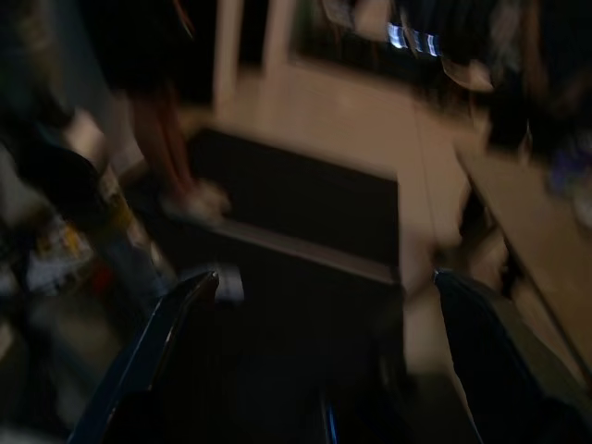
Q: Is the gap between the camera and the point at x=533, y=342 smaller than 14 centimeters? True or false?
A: True.
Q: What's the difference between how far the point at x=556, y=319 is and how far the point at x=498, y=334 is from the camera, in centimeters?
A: In this image, the point at x=556, y=319 is behind the point at x=498, y=334 by roughly 41.2 centimeters.
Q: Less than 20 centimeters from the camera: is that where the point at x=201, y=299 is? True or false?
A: True.
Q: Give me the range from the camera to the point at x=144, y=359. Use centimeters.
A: The point at x=144, y=359 appears at a camera distance of 6.9 centimeters.
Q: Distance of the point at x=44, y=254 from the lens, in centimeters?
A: In this image, the depth of the point at x=44, y=254 is roughly 100.9 centimeters.
